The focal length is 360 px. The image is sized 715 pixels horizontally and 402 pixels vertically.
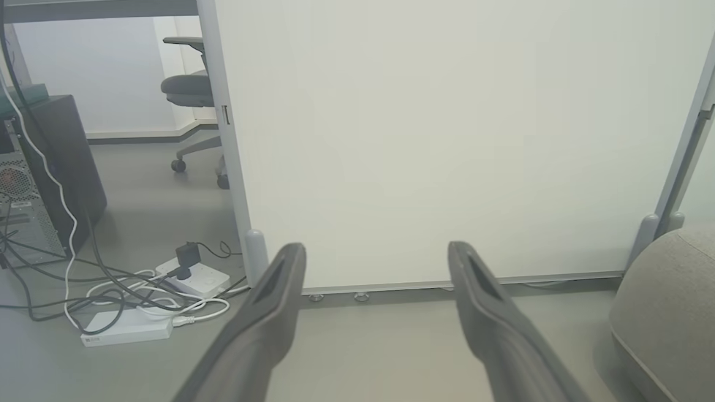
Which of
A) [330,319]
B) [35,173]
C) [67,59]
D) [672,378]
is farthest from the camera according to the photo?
[67,59]

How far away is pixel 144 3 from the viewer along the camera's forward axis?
2.385 ft

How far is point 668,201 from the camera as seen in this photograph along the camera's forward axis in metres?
0.801

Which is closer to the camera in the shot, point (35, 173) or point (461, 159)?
point (461, 159)

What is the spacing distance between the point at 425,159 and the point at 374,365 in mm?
449

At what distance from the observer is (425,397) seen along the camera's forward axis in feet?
2.135

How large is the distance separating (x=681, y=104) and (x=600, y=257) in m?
0.393

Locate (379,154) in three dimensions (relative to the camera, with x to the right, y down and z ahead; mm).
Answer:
(47, -93, 734)

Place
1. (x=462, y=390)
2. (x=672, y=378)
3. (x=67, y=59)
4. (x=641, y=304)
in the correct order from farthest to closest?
(x=67, y=59) → (x=462, y=390) → (x=641, y=304) → (x=672, y=378)

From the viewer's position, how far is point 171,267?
3.488 ft

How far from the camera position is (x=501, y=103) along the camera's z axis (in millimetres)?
699

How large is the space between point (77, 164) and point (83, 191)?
0.324 ft

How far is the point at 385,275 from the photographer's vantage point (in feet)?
2.805

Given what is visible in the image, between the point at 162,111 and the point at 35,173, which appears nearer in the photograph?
the point at 35,173

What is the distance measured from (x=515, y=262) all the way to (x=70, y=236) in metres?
1.385

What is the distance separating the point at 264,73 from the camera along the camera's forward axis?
0.668 meters

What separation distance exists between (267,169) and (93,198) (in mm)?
1155

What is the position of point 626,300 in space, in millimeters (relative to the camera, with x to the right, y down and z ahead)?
(496, 181, 599)

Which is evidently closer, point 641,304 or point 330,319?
point 641,304

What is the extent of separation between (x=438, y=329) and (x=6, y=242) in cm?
127.8

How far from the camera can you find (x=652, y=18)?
64.1cm

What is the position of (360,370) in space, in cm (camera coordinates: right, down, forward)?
(0.6, 35.6, 72.3)

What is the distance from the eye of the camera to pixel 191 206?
1.586m
